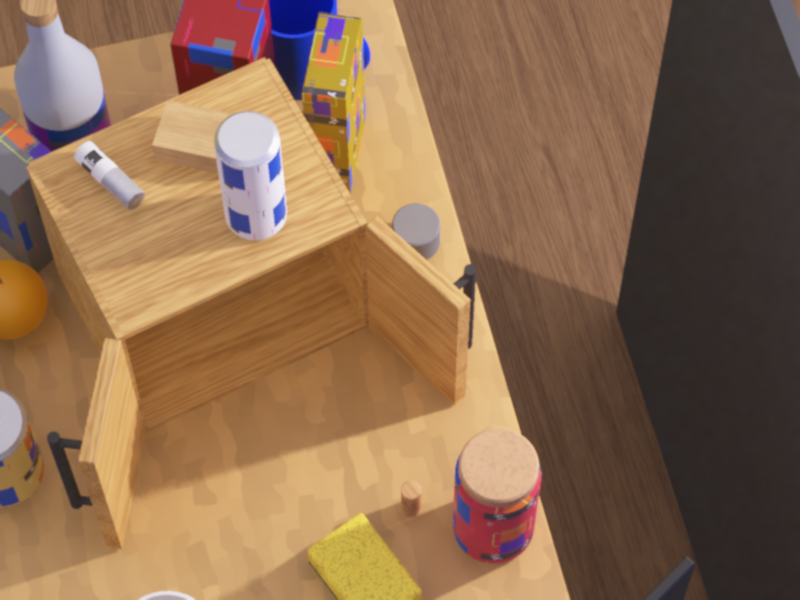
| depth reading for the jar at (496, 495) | 6.3 feet |
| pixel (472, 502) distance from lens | 6.4 feet |
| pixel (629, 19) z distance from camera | 11.2 feet |
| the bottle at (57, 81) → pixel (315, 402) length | 1.2 feet |
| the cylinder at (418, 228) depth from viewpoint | 7.1 feet |
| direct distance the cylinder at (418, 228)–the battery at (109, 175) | 1.1 feet |
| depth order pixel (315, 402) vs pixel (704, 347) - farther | pixel (704, 347) |
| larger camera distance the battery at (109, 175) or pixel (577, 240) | pixel (577, 240) |
